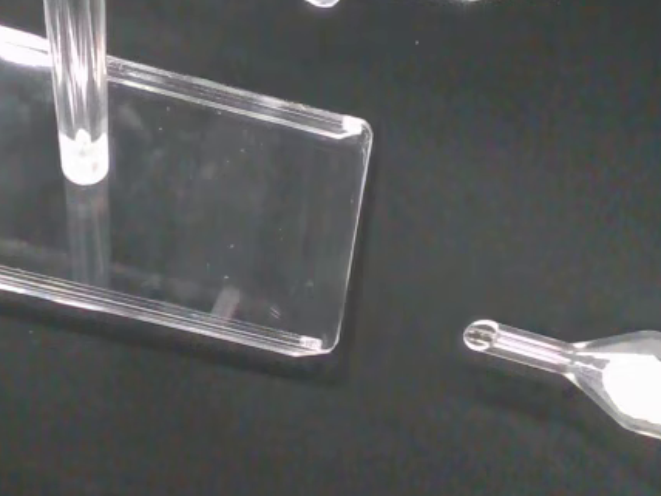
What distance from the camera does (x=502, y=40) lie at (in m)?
0.397

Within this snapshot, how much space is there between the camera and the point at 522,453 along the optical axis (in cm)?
32.5

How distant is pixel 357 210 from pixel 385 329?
4.6 cm

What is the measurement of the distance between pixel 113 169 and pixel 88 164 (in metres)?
0.017

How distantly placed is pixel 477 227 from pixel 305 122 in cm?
7.7

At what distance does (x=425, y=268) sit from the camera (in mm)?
346

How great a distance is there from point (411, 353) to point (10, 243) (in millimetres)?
143

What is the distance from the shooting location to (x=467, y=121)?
0.377 m

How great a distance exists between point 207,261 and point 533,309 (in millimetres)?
120

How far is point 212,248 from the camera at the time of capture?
0.330 meters

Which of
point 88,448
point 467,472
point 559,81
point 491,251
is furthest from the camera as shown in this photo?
point 559,81

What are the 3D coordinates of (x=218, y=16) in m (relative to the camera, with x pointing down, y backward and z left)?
(-0.092, -0.373, 0.045)

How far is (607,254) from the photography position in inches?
14.36

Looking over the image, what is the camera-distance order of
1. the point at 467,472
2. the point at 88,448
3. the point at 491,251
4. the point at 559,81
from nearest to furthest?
the point at 88,448 < the point at 467,472 < the point at 491,251 < the point at 559,81

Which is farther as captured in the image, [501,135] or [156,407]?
[501,135]

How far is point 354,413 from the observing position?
1.044 ft

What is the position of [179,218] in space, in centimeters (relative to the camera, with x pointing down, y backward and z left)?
(-1.0, -33.2, 5.3)

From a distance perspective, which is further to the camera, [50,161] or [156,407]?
[50,161]

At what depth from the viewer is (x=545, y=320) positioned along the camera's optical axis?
1.140ft

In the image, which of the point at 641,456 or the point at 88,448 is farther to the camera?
the point at 641,456

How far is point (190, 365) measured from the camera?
31.3 cm

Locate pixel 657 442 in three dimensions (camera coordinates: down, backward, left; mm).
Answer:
(68, -337, -113)

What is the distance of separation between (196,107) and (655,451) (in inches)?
8.07
